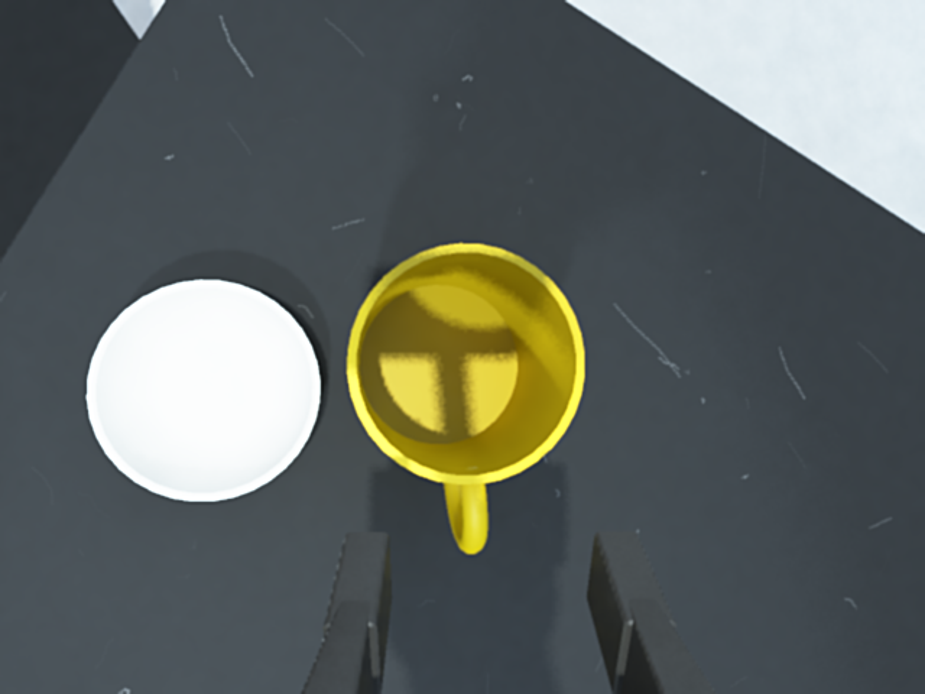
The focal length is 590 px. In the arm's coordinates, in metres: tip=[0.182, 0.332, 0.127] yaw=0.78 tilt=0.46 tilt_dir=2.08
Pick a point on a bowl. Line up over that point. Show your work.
Bowl: at (203, 391)
Going straight down, the gripper lands at: (421, 454)
Gap right in the image: about -0.107 m
Gap up in the image: about 0.033 m
Image right, in the arm's axes = (cos(yaw), sin(yaw)) = (cos(0.78), sin(0.78)) = (0.711, 0.703)
Image up, in the arm's axes = (-sin(yaw), cos(yaw)) = (-0.703, 0.711)
Move = gap right * image right + gap up * image up = -0.107 * (0.711, 0.703) + 0.033 * (-0.703, 0.711) = (-0.099, -0.052) m
Goal = tip + move = (0.182, 0.332) + (-0.099, -0.052) = (0.083, 0.280) m
Distance to move = sqrt((-0.099)^2 + (-0.052)^2) = 0.112 m
Lined up before moving (within 0.02 m)? 0.112 >= 0.02, so no
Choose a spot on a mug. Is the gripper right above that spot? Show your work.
Mug: at (466, 372)
Going straight down, the gripper lands at: (421, 454)
Gap right in the image: about 0.022 m
Gap up in the image: about 0.043 m
Image right, in the arm's axes = (cos(yaw), sin(yaw)) = (cos(0.78), sin(0.78)) = (0.711, 0.703)
Image up, in the arm's axes = (-sin(yaw), cos(yaw)) = (-0.703, 0.711)
Move = gap right * image right + gap up * image up = 0.022 * (0.711, 0.703) + 0.043 * (-0.703, 0.711) = (-0.015, 0.046) m
Goal = tip + move = (0.182, 0.332) + (-0.015, 0.046) = (0.167, 0.378) m
Distance to move = sqrt((-0.015)^2 + 0.046^2) = 0.048 m
Lined up (within 0.02 m)? 0.048 >= 0.02, so no
